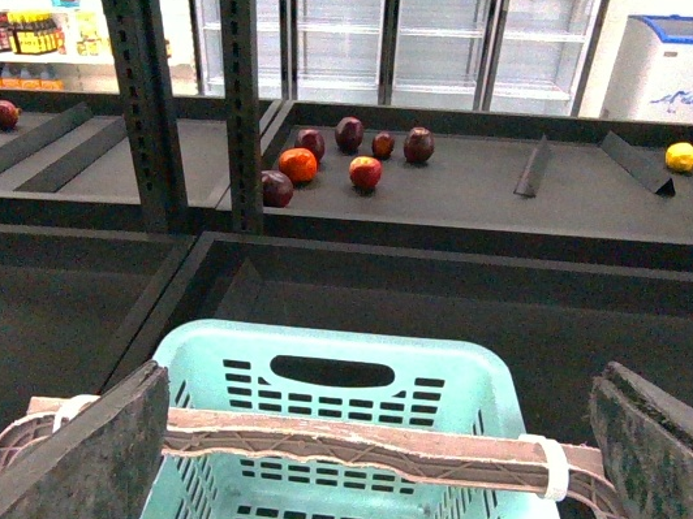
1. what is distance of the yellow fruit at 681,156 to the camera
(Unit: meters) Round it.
1.38 m
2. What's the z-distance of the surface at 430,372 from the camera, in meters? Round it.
0.45 m
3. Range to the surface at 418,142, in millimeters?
1345 mm
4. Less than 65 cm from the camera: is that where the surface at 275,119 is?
No
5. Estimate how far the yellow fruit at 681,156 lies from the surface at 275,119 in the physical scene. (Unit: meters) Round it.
1.08 m
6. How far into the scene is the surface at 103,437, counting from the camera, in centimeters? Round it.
8 cm
